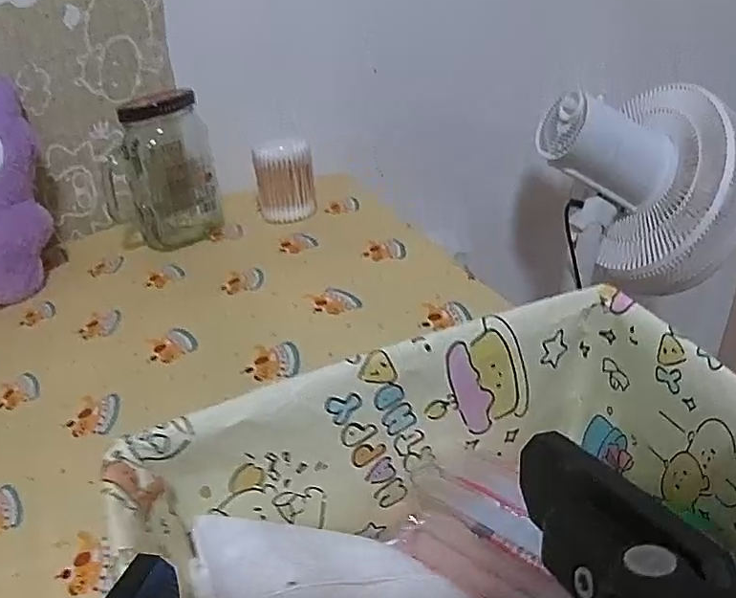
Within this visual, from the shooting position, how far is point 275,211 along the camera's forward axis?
57.2 centimetres

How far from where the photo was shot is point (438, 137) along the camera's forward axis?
2.420 feet

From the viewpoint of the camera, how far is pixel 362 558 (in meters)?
0.150

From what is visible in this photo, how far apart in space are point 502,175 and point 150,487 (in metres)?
0.732

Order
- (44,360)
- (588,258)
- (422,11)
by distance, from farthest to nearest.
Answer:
(588,258) > (422,11) > (44,360)

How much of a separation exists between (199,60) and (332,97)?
6.30 inches

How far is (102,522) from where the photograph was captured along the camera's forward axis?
258mm

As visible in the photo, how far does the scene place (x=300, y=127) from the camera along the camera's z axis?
2.173 ft

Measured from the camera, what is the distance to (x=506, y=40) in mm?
711

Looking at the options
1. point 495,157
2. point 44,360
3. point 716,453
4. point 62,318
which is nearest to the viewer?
point 716,453

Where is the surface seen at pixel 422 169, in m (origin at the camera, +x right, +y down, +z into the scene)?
(0.068, -0.168, 0.749)

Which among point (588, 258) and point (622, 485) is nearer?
point (622, 485)

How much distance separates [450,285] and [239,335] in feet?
0.511

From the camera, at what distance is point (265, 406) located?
174 millimetres

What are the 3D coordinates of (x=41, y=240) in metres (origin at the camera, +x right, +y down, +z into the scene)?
(-0.306, -0.066, 0.495)

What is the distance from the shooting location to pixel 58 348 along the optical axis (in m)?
0.406

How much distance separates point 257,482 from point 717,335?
4.308 feet

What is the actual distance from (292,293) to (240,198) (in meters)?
0.247

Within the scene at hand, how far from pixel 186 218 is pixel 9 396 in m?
0.236

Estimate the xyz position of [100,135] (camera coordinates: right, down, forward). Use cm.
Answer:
(-28.2, -18.4, 57.0)

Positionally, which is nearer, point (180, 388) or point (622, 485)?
point (622, 485)

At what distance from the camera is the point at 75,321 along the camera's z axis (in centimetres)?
43.9

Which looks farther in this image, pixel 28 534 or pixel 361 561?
pixel 28 534
